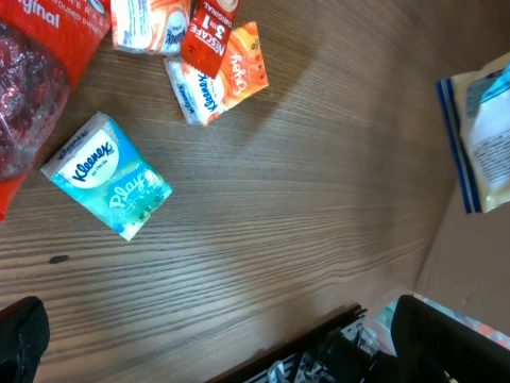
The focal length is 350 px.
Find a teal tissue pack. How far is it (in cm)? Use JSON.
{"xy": [98, 169], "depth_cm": 20.8}
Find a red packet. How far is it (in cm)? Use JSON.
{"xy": [204, 43], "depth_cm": 22.5}
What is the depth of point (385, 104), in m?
0.49
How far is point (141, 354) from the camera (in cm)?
33.2
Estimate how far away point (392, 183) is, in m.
0.60
